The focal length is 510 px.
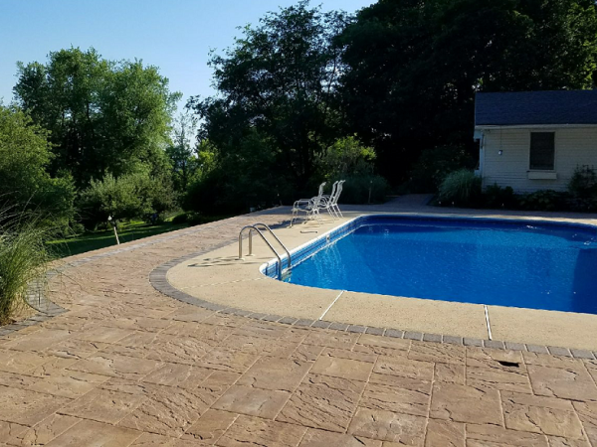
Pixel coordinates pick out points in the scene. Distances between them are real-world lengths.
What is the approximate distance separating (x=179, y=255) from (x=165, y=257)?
235 mm

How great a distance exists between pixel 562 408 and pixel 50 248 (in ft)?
14.9

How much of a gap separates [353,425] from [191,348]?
1.52 meters

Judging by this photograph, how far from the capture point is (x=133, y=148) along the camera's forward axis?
2912cm

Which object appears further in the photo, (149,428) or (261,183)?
(261,183)

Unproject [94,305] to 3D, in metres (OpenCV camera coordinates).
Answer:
(-1.94, 0.78, 4.83)

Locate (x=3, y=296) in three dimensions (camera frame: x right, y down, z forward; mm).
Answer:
(-2447, 607, 4234)

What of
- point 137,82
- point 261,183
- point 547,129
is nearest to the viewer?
point 547,129

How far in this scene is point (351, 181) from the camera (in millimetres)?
16656

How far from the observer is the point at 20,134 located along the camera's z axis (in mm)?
20406

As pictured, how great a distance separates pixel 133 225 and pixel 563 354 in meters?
24.4

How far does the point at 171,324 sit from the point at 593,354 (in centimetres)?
321

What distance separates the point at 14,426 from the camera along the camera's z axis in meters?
2.62

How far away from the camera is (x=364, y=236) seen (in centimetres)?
1130

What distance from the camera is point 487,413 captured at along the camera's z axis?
274cm

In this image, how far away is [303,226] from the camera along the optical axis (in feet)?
34.6

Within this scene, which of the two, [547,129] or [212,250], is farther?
[547,129]

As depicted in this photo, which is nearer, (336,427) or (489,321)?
(336,427)

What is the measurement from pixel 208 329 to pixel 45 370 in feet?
4.02

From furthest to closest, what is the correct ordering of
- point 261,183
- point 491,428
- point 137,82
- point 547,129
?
point 137,82 > point 261,183 > point 547,129 > point 491,428

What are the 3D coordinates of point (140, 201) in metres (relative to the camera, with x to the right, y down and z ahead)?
(-5.96, -0.85, 19.28)

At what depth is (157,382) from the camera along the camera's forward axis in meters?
3.13

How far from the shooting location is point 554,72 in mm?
20078
